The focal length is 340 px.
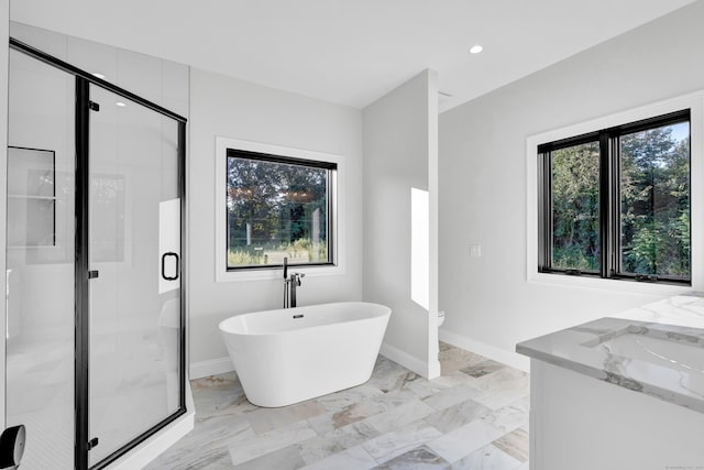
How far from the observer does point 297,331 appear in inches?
92.4

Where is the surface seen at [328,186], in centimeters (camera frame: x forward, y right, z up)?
(371, -26, 53)

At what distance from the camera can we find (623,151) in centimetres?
251

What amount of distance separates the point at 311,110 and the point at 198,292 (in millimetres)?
2077

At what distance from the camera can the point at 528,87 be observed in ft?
9.71

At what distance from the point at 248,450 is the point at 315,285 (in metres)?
1.75

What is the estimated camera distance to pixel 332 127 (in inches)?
142

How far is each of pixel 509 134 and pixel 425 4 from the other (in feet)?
4.98

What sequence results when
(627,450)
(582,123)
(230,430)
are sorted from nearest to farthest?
(627,450), (230,430), (582,123)

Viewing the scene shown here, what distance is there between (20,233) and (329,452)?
1.85 metres

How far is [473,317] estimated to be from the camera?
3.45 metres

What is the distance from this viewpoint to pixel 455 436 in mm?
2014

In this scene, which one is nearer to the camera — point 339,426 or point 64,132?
point 64,132

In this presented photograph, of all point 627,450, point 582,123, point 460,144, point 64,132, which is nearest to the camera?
point 627,450

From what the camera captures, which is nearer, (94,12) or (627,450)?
(627,450)

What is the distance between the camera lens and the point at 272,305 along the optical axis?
3.27 m

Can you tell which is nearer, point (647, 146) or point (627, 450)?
point (627, 450)

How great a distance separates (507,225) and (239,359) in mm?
2559

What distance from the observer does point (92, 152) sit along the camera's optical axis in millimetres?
1741

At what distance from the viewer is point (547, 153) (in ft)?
9.75

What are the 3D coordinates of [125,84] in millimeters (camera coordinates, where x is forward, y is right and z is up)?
(2582, -1728, 1152)

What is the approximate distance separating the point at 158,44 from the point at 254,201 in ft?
4.70

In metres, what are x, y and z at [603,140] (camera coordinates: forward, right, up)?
(2.57, 1.91, 0.72)
